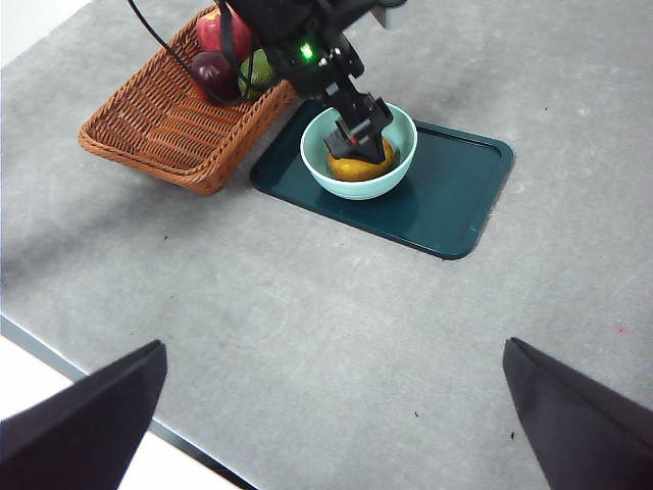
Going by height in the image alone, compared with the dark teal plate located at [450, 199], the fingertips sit lower.
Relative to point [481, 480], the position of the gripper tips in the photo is higher.
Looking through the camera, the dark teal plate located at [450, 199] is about 485 millimetres away.
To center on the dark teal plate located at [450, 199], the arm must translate right.
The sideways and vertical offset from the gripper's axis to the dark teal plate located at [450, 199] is 122 millimetres to the right and 60 millimetres down.
